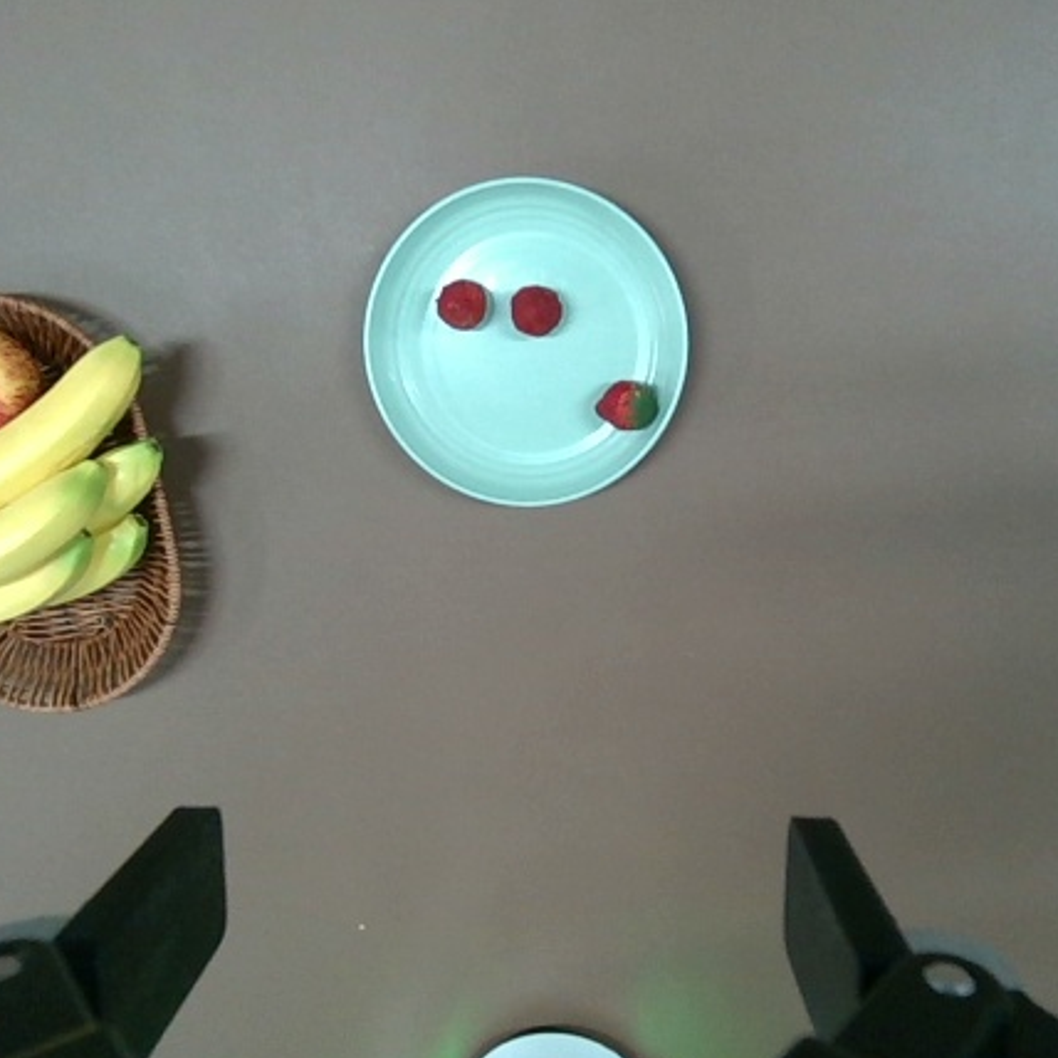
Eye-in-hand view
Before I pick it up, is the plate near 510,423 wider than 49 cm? Nope.
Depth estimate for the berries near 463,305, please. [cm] It's about 58.4 cm away.
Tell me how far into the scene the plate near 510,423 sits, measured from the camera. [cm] About 61.8 cm.
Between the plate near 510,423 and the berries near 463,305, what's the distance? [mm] roughly 82 mm
